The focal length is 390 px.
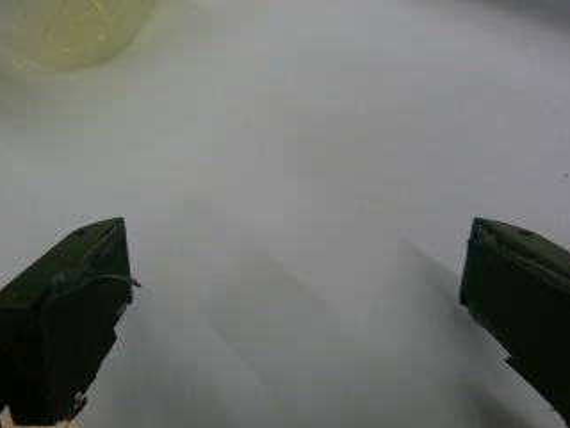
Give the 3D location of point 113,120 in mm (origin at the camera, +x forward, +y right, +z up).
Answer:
(158, -72, 39)

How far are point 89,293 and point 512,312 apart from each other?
0.267ft

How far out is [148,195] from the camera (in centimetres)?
14.0

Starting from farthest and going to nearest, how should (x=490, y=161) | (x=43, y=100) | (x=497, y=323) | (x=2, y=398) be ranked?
(x=43, y=100)
(x=490, y=161)
(x=497, y=323)
(x=2, y=398)

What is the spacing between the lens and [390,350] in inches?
4.26

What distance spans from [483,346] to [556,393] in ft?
0.125

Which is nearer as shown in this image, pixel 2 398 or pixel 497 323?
pixel 2 398

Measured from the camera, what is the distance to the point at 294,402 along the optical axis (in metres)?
0.106

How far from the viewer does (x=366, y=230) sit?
0.406 ft

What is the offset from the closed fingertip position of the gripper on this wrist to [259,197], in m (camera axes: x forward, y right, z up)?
(0.021, -0.011, 0.012)

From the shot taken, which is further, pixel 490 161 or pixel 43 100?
pixel 43 100

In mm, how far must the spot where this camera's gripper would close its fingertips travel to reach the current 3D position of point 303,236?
14

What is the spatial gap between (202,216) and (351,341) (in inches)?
2.50

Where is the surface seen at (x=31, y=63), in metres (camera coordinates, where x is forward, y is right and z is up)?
(0.181, -0.125, 0.074)

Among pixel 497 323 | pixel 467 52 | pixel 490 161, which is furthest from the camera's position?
pixel 467 52

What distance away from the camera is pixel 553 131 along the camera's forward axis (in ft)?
0.429

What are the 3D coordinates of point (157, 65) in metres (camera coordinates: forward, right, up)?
(0.169, -0.057, 0.066)

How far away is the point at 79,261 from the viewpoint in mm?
69

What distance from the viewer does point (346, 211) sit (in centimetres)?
12.8

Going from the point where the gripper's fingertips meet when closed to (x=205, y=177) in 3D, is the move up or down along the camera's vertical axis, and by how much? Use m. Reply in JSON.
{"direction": "up", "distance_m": 0.020}

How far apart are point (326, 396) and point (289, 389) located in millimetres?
10

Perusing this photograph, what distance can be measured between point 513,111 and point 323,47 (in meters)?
0.074

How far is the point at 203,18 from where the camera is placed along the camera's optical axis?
0.584 feet

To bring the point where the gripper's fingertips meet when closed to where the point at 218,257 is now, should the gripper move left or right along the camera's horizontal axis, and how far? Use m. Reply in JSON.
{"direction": "left", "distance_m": 0.024}

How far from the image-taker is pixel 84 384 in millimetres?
69

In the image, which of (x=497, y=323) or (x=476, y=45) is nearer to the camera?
(x=497, y=323)
